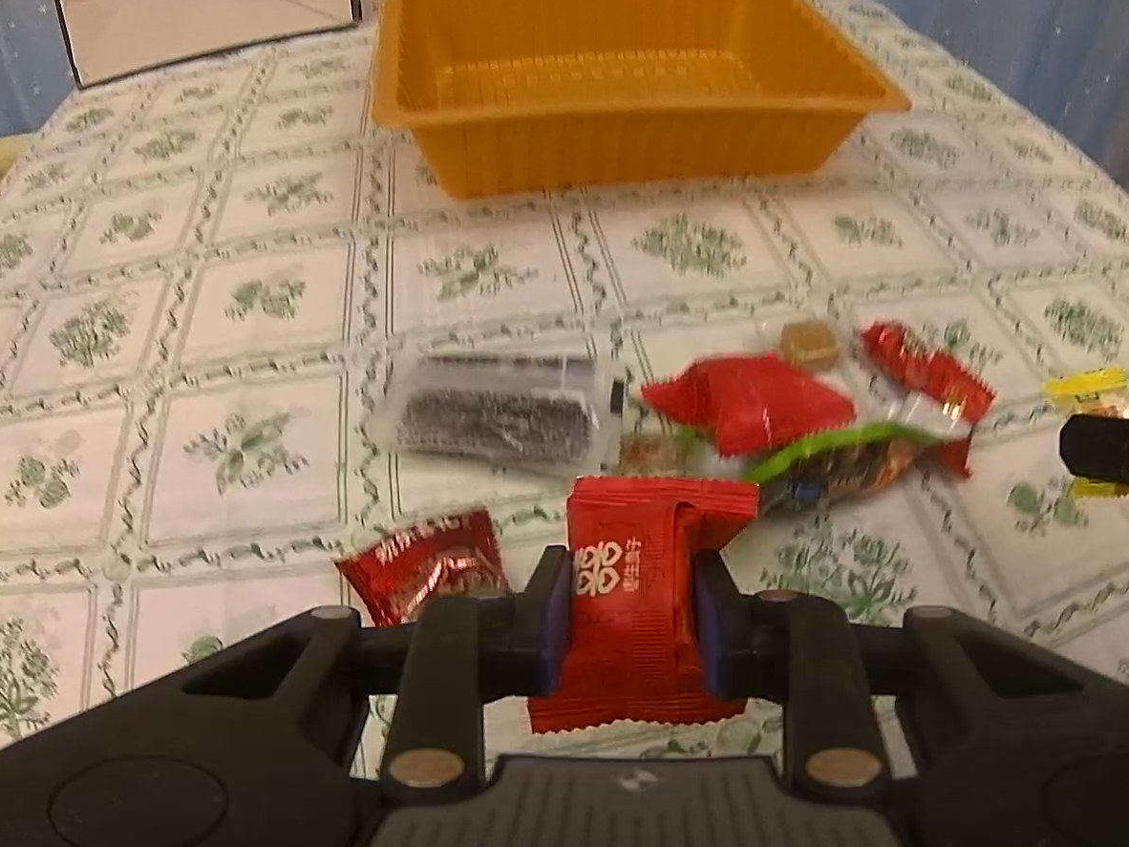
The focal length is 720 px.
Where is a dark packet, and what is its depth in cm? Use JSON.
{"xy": [496, 413], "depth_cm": 23.7}
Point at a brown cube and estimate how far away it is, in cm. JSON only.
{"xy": [809, 344], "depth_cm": 28.5}
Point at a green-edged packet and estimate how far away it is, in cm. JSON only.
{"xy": [835, 465], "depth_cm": 22.8}
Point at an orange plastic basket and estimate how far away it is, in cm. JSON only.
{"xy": [626, 103], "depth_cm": 29.9}
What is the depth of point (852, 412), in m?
0.23
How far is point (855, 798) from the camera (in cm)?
5.6
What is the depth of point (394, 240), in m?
0.33
